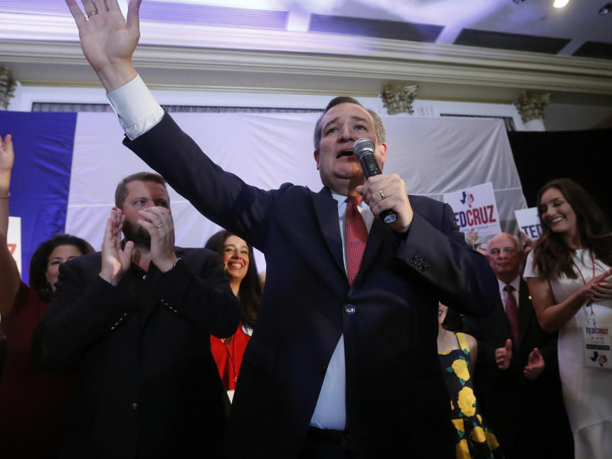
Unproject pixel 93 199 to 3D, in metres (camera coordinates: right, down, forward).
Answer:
(-2.12, -0.30, 4.21)

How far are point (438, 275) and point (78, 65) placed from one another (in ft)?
17.6

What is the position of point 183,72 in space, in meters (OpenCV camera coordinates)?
(-1.51, -1.97, 5.15)

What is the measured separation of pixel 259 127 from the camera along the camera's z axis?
468 cm

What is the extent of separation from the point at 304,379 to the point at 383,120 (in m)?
4.61

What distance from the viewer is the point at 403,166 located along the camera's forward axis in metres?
4.83

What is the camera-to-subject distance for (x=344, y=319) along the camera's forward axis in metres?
0.87

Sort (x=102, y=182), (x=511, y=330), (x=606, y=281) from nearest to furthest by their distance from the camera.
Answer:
(x=606, y=281) → (x=511, y=330) → (x=102, y=182)

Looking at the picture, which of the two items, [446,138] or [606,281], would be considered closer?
[606,281]

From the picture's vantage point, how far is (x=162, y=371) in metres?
1.32

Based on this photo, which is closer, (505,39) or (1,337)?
(1,337)

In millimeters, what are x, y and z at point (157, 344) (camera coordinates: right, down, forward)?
(-477, 372, 1349)

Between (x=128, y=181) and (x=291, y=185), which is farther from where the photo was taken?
(x=128, y=181)

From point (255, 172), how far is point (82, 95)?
2.55m

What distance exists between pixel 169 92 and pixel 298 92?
1697mm

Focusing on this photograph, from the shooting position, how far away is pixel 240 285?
2617 mm

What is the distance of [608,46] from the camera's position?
18.1ft

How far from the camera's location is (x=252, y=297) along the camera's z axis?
255 centimetres

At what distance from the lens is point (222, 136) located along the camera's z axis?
4593 mm

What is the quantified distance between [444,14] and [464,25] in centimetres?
39

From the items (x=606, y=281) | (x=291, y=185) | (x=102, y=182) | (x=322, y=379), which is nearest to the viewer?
(x=322, y=379)

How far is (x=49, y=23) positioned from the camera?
4.67 meters

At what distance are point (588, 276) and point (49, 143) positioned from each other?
4.76 metres
